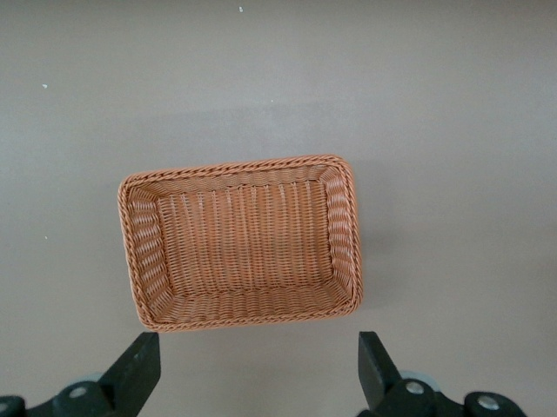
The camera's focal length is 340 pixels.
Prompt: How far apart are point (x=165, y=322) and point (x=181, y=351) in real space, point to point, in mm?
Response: About 96 mm

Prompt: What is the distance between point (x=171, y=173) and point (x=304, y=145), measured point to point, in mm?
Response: About 209 mm

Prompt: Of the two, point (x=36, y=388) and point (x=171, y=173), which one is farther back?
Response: Point (x=36, y=388)

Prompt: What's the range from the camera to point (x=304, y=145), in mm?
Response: About 541 mm

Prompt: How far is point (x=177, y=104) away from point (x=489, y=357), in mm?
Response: About 680 mm

